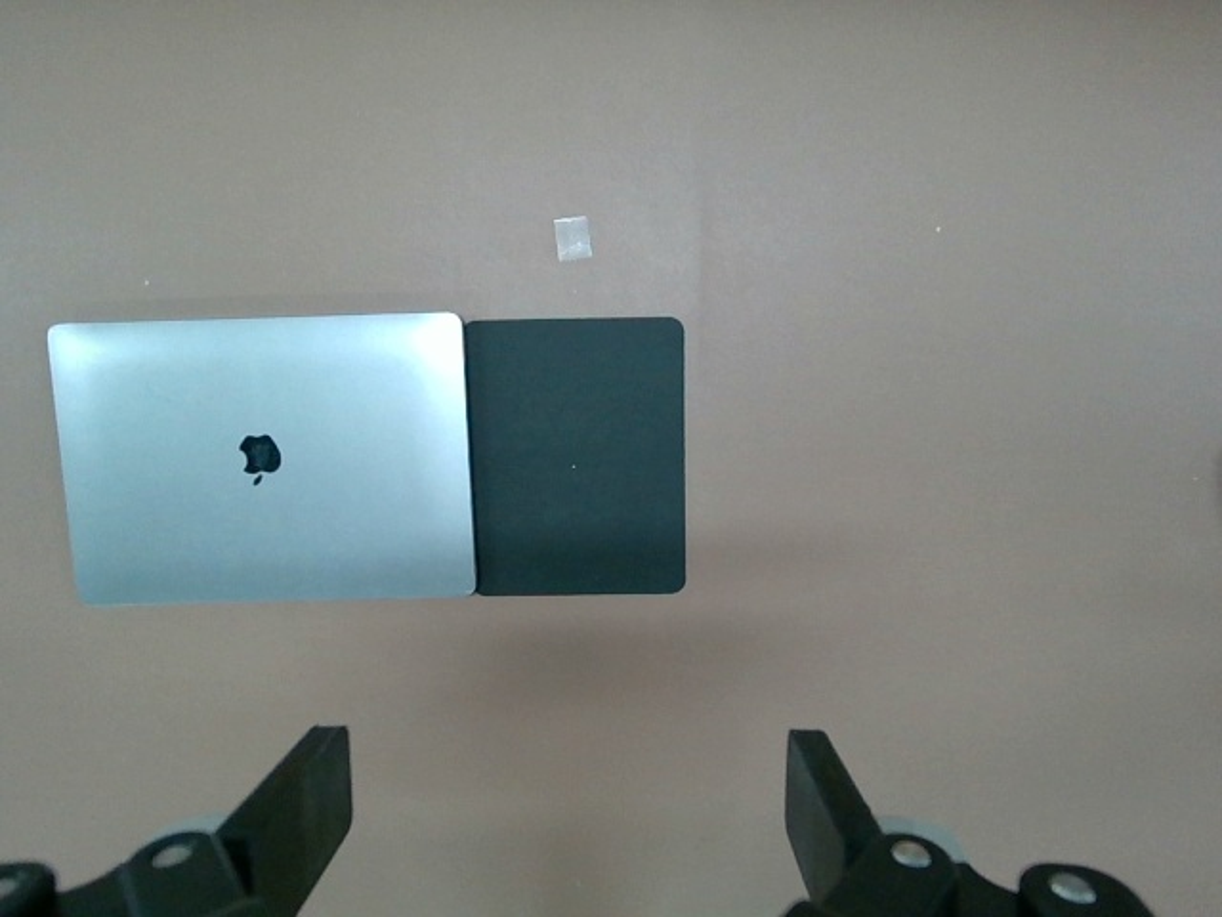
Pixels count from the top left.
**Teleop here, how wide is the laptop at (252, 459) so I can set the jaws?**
My estimate is 202 millimeters.

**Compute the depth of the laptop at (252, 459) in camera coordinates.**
It's 525 millimeters away.

